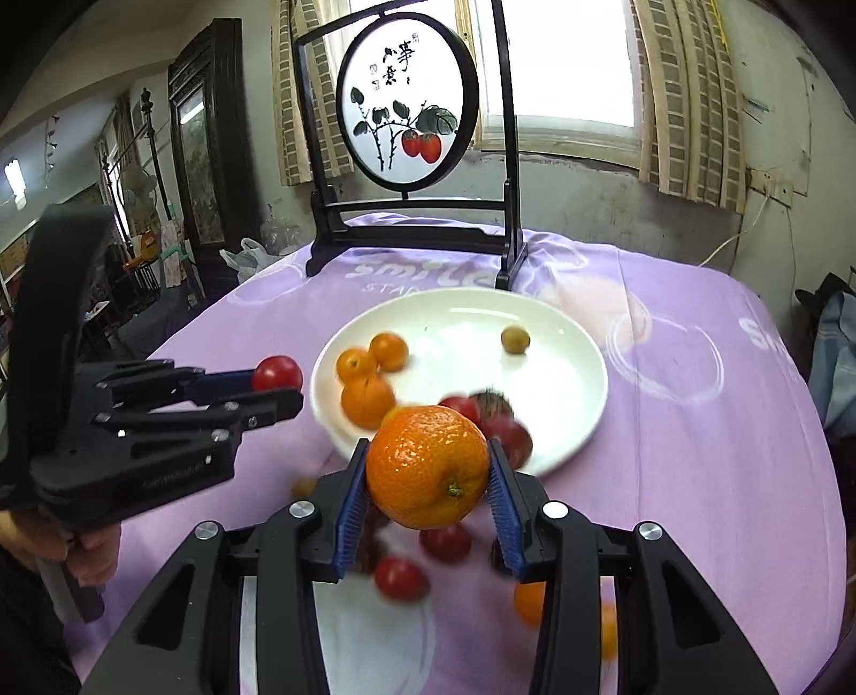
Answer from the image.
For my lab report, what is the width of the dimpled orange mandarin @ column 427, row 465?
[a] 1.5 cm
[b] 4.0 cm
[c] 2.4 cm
b
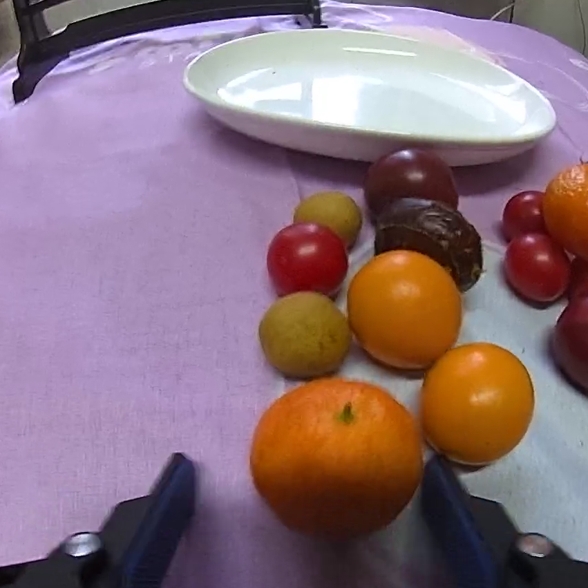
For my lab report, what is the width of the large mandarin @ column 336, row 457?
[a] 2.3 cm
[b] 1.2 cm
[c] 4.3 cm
c
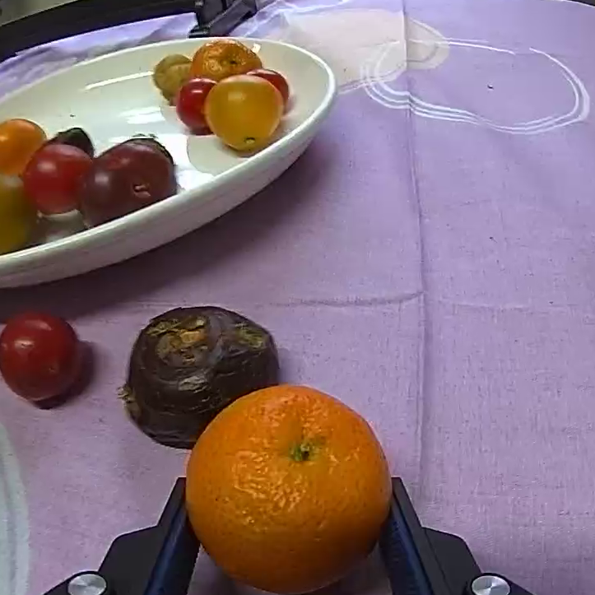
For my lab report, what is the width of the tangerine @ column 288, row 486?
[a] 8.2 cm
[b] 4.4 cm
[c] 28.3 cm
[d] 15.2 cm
b
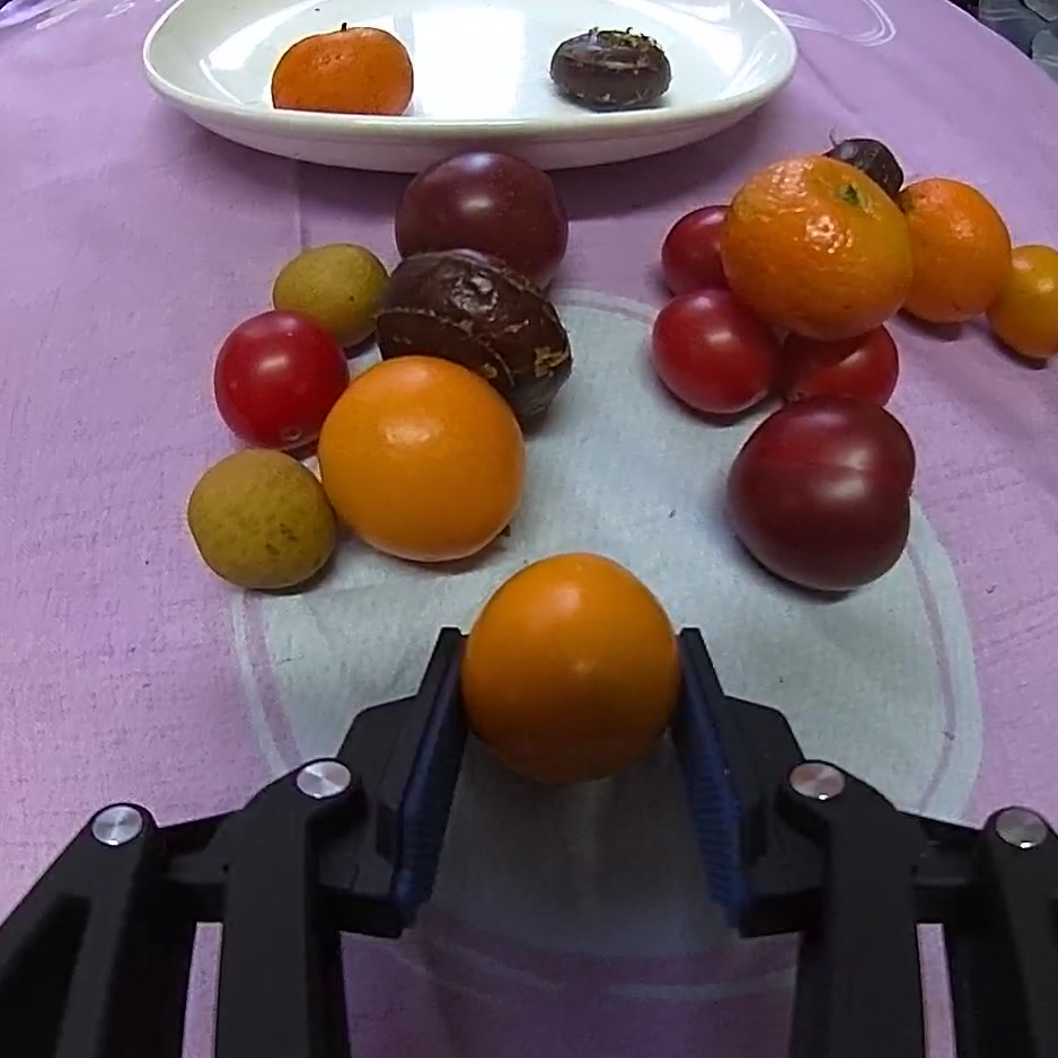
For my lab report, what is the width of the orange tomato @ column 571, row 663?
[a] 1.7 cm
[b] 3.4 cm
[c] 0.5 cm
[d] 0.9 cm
b
